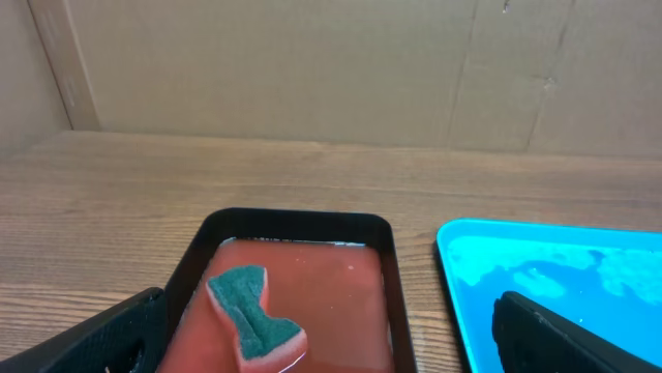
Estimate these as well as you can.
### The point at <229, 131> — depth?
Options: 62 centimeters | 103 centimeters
62 centimeters

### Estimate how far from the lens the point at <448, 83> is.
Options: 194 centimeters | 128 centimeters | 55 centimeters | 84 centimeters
55 centimeters

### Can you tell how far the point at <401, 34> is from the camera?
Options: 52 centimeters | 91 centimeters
52 centimeters

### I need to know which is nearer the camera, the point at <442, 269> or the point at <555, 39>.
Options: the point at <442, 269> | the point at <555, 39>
the point at <442, 269>

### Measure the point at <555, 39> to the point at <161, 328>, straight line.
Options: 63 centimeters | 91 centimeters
63 centimeters

